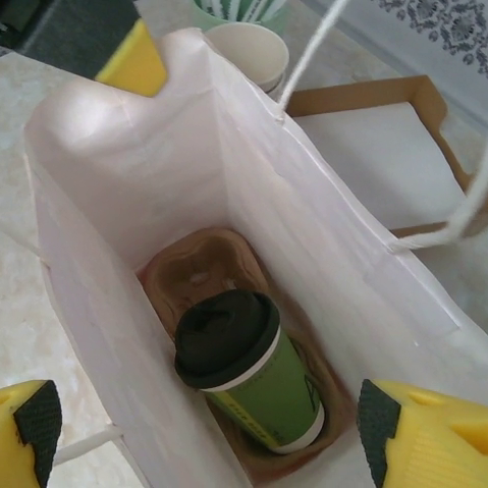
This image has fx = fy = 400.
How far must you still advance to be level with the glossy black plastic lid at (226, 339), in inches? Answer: Roughly 5.9 inches
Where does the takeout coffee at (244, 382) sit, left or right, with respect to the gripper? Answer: Right
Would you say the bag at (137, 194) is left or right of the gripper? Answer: Left
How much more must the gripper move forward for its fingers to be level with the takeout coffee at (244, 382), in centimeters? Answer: Roughly 13.5 centimeters
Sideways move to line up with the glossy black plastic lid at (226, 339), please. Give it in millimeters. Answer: Right 13 millimeters
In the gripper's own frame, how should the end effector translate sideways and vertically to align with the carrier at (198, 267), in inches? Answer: Left 0.4 inches and down 4.6 inches
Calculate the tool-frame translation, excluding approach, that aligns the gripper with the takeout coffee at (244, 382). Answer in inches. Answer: Right 1.0 inches and down 5.0 inches
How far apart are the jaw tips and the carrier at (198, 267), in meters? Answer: Roughly 0.302 meters
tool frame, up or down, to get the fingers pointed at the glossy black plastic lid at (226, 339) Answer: Down
